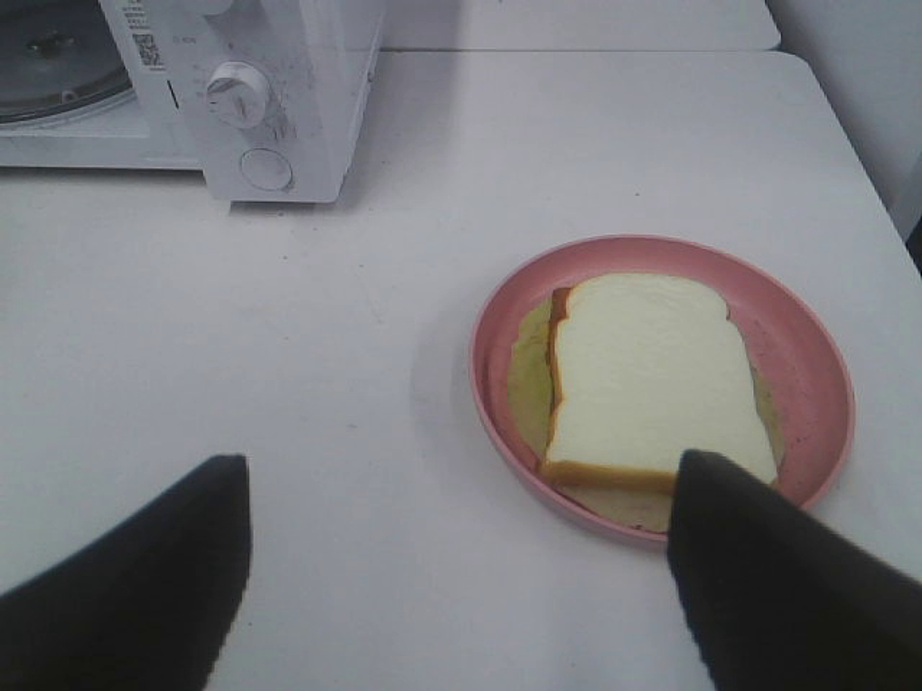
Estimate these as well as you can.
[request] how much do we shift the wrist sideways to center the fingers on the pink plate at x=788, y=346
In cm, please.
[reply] right 19.9 centimetres
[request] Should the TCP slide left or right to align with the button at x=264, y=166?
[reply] left
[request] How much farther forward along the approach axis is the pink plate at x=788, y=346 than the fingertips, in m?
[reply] 0.287 metres
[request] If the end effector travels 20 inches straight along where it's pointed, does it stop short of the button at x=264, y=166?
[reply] no
